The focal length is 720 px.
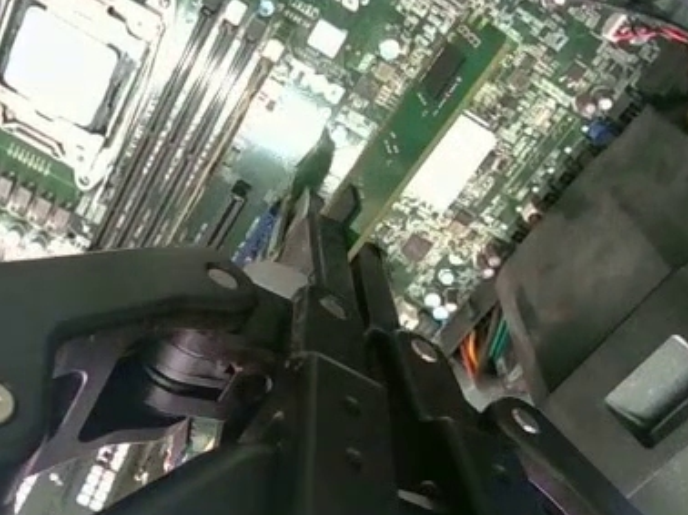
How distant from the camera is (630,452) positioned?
228mm

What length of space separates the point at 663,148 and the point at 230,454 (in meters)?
0.24

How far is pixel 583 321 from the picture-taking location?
10.06 inches

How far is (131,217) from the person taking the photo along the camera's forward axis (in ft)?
1.15

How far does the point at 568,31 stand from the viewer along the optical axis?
1.018 ft

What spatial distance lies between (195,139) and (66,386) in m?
0.25

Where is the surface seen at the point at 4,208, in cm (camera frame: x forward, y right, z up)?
(35.3, -17.1, 2.5)

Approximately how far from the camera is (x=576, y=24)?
309mm

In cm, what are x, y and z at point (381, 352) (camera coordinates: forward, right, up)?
(13.0, 0.7, -1.7)

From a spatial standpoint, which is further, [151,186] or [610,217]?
[151,186]

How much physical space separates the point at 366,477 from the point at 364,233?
3.32 inches

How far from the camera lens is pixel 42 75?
31.6 centimetres

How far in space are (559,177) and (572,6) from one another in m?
0.07

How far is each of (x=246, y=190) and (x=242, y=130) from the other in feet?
0.10

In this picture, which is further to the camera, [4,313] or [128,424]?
[128,424]

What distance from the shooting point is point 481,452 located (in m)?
0.10

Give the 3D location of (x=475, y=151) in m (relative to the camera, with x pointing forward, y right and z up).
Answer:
(0.323, 0.057, 0.046)

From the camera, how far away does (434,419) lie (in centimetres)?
10.5

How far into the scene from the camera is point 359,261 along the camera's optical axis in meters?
0.15

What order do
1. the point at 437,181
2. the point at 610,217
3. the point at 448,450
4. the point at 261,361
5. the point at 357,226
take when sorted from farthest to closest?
the point at 437,181
the point at 610,217
the point at 357,226
the point at 261,361
the point at 448,450

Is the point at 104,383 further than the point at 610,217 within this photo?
No

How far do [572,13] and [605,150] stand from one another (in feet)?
0.20

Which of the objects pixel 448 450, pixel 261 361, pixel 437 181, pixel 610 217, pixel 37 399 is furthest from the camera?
pixel 437 181
